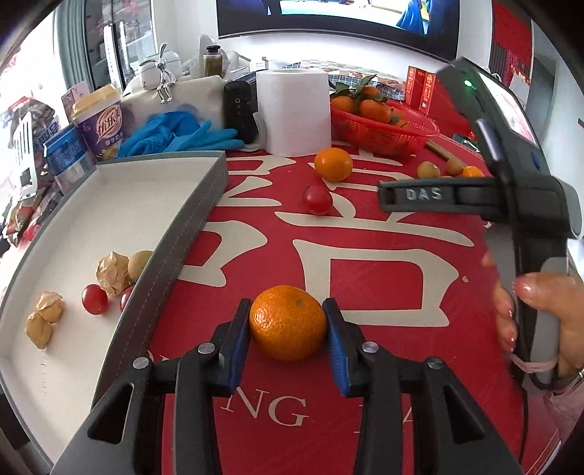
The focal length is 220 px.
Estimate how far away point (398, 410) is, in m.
0.046
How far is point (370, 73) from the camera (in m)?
1.115
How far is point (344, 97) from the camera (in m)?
0.238
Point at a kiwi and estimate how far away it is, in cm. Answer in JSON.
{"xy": [426, 170], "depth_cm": 20.2}
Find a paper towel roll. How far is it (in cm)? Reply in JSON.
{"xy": [292, 98], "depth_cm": 18.8}
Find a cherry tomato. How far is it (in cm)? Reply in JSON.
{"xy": [98, 302], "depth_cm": 10.8}
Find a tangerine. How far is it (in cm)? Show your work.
Location: (287, 319)
Opposite edges: (251, 305), (322, 341)
Apparent size = √((322 - 251)² + (341 - 305)²) = 80 px
Real size ≈ 3.7 cm
Depth = focal length × real size / apparent size = 220 × 3.7 / 80 = 10.2 cm
